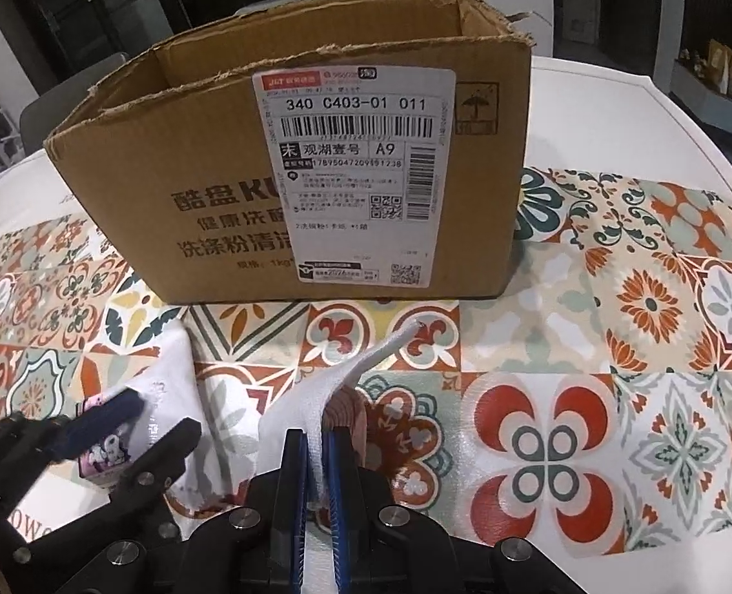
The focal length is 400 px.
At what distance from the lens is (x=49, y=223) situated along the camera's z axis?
15.57 inches

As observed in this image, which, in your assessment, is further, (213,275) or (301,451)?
(213,275)

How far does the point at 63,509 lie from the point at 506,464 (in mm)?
272

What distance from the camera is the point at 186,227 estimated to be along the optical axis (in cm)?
19.5

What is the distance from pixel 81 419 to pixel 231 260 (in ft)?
0.39

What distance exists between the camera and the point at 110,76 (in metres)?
0.20

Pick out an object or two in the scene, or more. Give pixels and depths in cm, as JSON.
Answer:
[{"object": "box", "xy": [297, 167], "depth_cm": 16.4}, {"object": "white cloth", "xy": [328, 394], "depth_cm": 12.0}]

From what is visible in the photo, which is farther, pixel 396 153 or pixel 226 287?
pixel 226 287

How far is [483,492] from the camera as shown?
0.552ft

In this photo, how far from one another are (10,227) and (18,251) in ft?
0.39

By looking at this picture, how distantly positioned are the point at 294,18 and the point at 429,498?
0.991 ft

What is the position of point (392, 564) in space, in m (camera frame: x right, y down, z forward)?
(0.006, 0.049, 0.062)

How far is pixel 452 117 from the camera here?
14.0 centimetres

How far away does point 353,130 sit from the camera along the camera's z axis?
0.15 meters

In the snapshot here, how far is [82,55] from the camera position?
123.4cm

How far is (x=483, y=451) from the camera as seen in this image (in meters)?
0.18

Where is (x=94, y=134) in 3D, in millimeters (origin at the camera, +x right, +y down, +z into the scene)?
(-123, -81, 143)

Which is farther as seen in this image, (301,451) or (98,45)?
(98,45)
